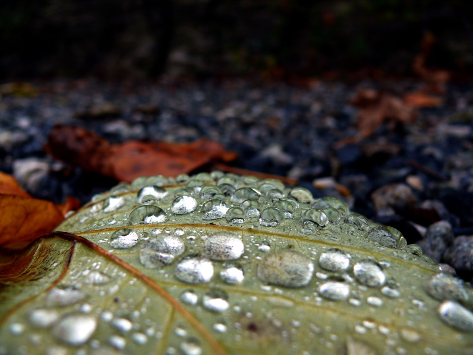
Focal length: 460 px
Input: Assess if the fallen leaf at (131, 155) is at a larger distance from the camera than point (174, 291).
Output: Yes
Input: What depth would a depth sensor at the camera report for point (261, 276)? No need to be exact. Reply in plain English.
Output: I'd say 73 mm.
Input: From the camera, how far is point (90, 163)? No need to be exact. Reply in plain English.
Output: The camera is 134 mm from point (90, 163).
